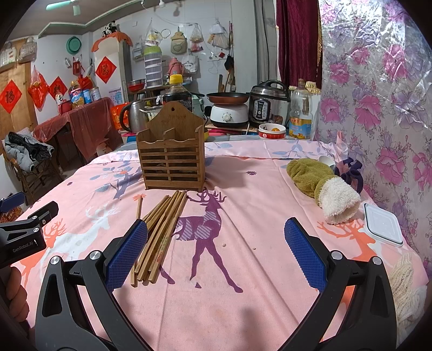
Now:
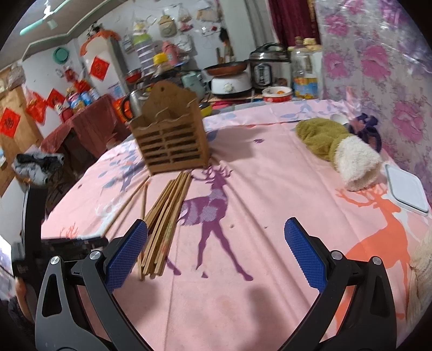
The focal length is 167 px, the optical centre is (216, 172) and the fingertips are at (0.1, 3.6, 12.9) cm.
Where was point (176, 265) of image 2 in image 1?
[170, 275]
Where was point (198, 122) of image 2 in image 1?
[201, 148]
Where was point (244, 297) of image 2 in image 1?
[234, 306]
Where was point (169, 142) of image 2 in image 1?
[171, 161]
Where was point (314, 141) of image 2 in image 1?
[302, 179]
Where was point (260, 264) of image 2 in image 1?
[249, 279]
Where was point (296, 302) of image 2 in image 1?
[282, 311]
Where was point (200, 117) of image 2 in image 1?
[203, 143]
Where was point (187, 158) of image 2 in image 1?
[184, 179]
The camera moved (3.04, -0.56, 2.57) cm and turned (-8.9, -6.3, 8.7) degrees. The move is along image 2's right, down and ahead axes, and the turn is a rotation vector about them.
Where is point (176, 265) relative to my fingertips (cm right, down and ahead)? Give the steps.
In image 1: (170, 275)
Lens distortion: large, but it mostly cancels out here
Corrected for the turn = (170, 275) rotated by (8.9, 6.3, -8.7) degrees = (205, 244)
Parallax in x = 205 - 176 = 29 px
Pixels from centre = 205 - 216 = -11 px
Depth = (focal length * move right - pixels from centre * move ahead) / parallax = (167 * 3.04 - (-11) * 2.57) / 29 = (507.68 - (-28.27)) / 29 = 535.95 / 29 = 18.5 cm
Right of the camera: about -5.1 cm
Down from the camera: about 11.9 cm
Offset = (right, down, depth) - fingertips = (-5.1, 11.9, 18.5) - (0.1, 3.6, 12.9) = (-5.2, 8.3, 5.6) cm
Between the fingers? no
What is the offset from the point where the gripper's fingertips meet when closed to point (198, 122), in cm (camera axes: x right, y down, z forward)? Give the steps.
In image 1: (201, 148)
Lens distortion: small
Corrected for the turn = (201, 148) rotated by (8.9, 6.3, -8.7) degrees = (214, 122)
Parallax in x = 214 - 198 = 16 px
Pixels from centre = 214 - 216 = -2 px
Depth = (focal length * move right - pixels from centre * move ahead) / parallax = (167 * 3.04 - (-2) * 2.57) / 16 = (507.68 - (-5.14)) / 16 = 512.82 / 16 = 32.1 cm
Right of the camera: about -3.6 cm
Down from the camera: about -10.0 cm
Offset = (right, down, depth) - fingertips = (-3.6, -10.0, 32.1) - (0.1, 3.6, 12.9) = (-3.7, -13.6, 19.2) cm
Between the fingers? no
